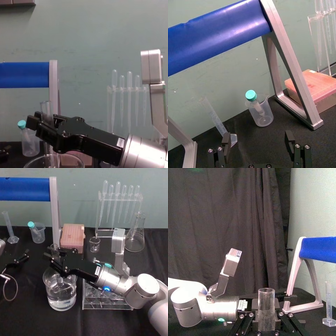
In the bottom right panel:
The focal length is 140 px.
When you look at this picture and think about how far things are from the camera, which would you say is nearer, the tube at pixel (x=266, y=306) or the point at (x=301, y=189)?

the tube at pixel (x=266, y=306)

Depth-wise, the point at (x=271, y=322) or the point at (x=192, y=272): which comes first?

the point at (x=271, y=322)

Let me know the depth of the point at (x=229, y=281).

around 113.1 centimetres

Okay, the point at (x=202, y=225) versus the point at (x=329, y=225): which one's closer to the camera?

the point at (x=329, y=225)

